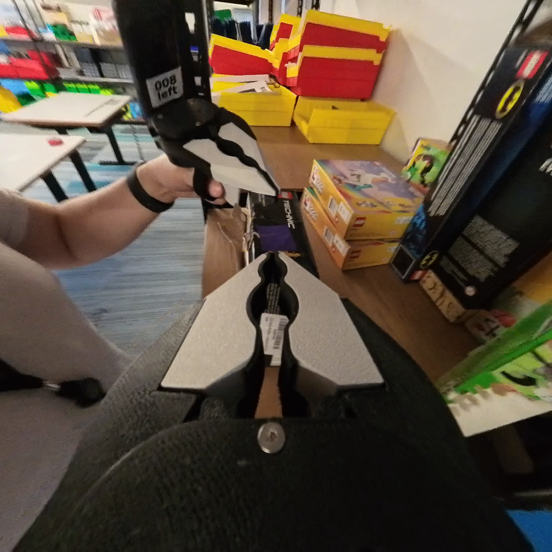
If you stretched a string from the spot at [293, 176] straight to the wooden shelf located at [373, 298], how long would it be? (Unit: cm)
I'd say 40.4 cm.
If you stretched a string from the spot at [3, 160] straight to the spot at [534, 157], how long would it be? (Unit: cm)
I'd say 245.1 cm.
If you stretched a string from the spot at [320, 297] straight to the spot at [347, 94], how long would it be? (Unit: cm)
I'd say 104.6 cm.
If you stretched a string from the spot at [238, 112] straight to the spot at [49, 431], how long would it be? (Unit: cm)
I'd say 97.9 cm.
Tell me how far into the scene the wooden shelf located at [373, 298] sits, measured from the camera. (Unit: cm)
Roughly 33.2 cm from the viewpoint.
What's the distance to the spot at [238, 112] from the camera position? (Unit: cm)
It's about 84.8 cm away.
I'd like to know which is nearer the camera: the spot at [293, 176] or the spot at [49, 431].
Going with the spot at [49, 431].
Please report the distance between the lens and the spot at [320, 297]. (Unit: cm)
Looks like 9.7 cm.
